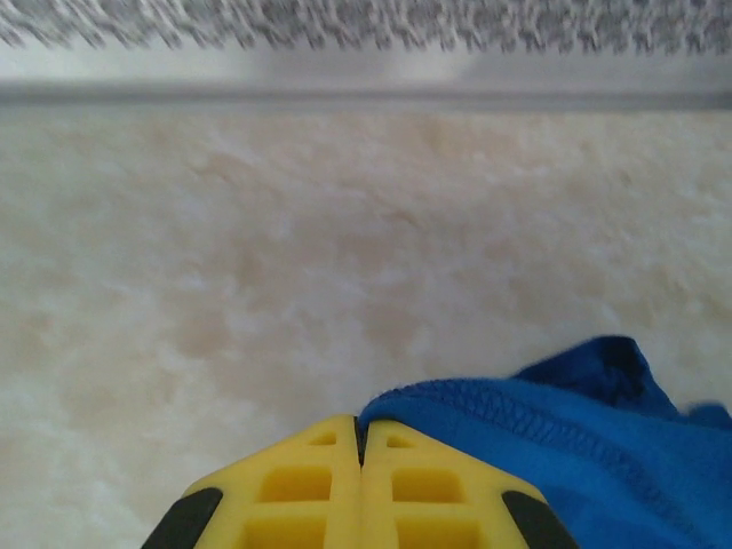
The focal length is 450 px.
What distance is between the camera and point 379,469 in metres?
0.070

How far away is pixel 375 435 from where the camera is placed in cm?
8.2

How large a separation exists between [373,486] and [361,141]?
0.366 metres

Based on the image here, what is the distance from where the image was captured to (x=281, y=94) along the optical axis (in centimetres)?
41.2

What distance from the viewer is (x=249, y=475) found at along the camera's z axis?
68 mm

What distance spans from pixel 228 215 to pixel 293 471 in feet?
1.000

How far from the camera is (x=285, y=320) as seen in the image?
0.322 metres

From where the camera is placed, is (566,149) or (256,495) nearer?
(256,495)

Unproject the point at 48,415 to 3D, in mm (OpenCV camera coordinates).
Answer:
(-193, 86, 278)

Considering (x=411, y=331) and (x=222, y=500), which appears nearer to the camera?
(x=222, y=500)

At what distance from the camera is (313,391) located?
0.304 m

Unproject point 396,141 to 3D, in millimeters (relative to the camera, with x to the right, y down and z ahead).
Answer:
(34, -123, 403)

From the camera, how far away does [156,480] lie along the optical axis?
27.0 centimetres

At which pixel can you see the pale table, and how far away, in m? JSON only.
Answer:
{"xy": [344, 253], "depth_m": 0.350}

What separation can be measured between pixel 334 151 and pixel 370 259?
0.351 feet

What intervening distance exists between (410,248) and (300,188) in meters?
0.103

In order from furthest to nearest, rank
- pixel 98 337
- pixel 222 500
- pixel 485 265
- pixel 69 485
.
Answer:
pixel 485 265
pixel 98 337
pixel 69 485
pixel 222 500

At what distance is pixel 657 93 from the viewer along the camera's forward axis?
1.575 ft
